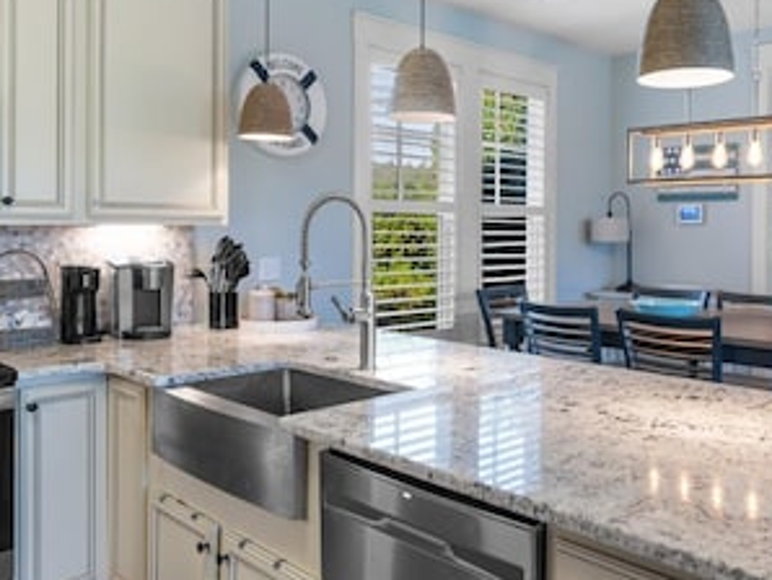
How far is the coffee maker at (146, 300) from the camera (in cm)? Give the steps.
Edge pixels: (143, 262), (143, 339)
True size ≈ 29.1 cm
Size in the image = 339 - 262 = 77 px
Focal length ≈ 780 px
Depth = focal length * true size / size in the image = 780 * 29.1 / 77 = 294.8 cm
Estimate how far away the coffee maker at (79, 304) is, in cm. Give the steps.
Edge pixels: (79, 264), (79, 344)
True size ≈ 28.8 cm
Size in the image = 344 - 264 = 80 px
Depth = focal length * true size / size in the image = 780 * 28.8 / 80 = 280.8 cm
